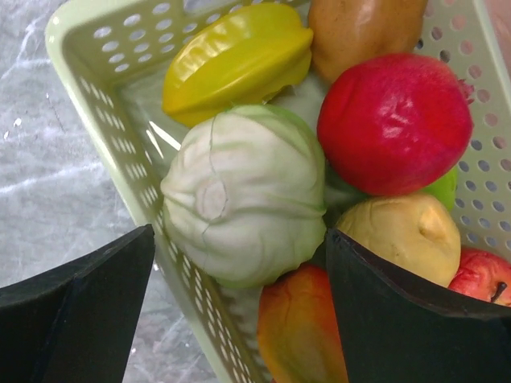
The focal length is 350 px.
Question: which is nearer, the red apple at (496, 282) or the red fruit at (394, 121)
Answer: The red fruit is closer to the camera.

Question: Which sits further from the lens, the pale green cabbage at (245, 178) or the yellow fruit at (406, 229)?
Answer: The yellow fruit is deeper.

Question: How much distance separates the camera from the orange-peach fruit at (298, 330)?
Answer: Roughly 6.4 inches from the viewpoint.

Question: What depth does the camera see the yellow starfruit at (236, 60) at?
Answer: About 7.4 inches from the camera.

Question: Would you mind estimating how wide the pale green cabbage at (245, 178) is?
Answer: I'd say 3.0 inches.

